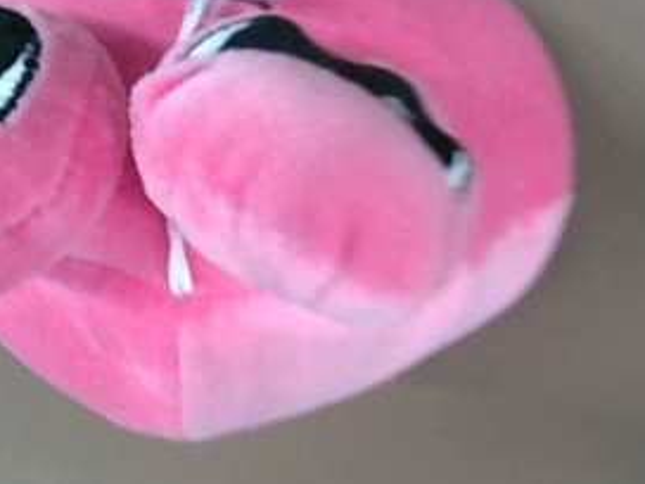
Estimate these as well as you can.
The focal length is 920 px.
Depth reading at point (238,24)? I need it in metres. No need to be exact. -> 0.16 meters
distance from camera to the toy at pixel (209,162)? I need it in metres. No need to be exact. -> 0.14 meters
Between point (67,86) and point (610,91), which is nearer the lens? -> Point (67,86)
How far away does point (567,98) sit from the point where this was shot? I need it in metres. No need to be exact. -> 0.31 meters
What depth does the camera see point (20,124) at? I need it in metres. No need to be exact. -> 0.14 meters
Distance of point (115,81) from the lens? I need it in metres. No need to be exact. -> 0.16 meters
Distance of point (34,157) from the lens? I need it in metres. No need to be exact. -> 0.14 meters
